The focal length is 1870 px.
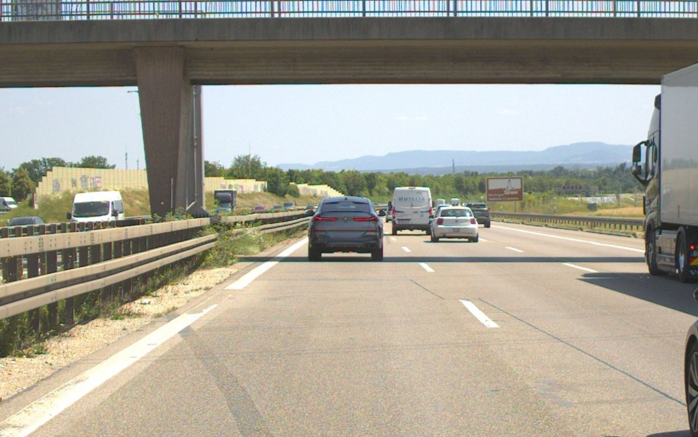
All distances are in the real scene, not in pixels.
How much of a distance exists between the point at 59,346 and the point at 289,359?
338cm

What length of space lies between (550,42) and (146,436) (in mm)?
37200

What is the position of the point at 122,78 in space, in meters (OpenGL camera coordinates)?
(-6.04, 3.70, -49.87)

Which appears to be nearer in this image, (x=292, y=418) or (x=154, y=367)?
(x=292, y=418)

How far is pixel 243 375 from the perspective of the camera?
671 inches

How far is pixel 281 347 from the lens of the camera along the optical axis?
20.4m

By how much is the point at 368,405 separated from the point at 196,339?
7235 millimetres

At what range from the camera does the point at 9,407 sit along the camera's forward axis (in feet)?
46.9

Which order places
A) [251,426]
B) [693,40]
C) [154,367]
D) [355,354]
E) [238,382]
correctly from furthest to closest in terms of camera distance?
[693,40] → [355,354] → [154,367] → [238,382] → [251,426]

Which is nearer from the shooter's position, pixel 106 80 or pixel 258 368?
pixel 258 368

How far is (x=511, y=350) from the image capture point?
19.8 metres

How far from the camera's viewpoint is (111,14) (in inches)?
2318

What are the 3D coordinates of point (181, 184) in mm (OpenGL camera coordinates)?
(-4460, 884, -49567)

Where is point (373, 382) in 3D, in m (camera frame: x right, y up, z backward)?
(0.21, -1.42, -16.29)

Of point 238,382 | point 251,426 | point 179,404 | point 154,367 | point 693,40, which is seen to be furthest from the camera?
point 693,40

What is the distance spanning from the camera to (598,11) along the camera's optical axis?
1913 inches

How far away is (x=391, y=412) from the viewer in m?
14.0

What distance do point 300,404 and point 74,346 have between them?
674cm

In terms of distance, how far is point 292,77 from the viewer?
163ft

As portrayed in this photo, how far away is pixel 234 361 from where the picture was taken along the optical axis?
60.7 feet

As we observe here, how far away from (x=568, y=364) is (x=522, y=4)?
31323 millimetres

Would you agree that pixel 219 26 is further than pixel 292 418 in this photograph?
Yes

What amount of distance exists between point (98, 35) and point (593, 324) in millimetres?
26837
